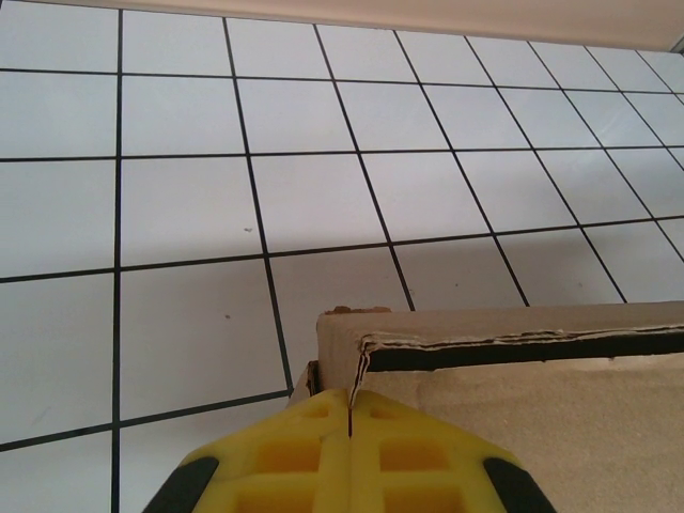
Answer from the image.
How far is the surface at (572, 20) from me, looking through this camera?
Answer:
59.8 centimetres from the camera.
depth from camera for the surface at (428, 241)
Answer:
Around 35.1 centimetres.
Which is further off, the surface at (404, 244) or the surface at (377, 426)?
Answer:
The surface at (404, 244) is more distant.
Taking depth into account, what's the distance between the surface at (572, 20) and the surface at (404, 244)?
Answer:
The distance is about 50.1 centimetres.
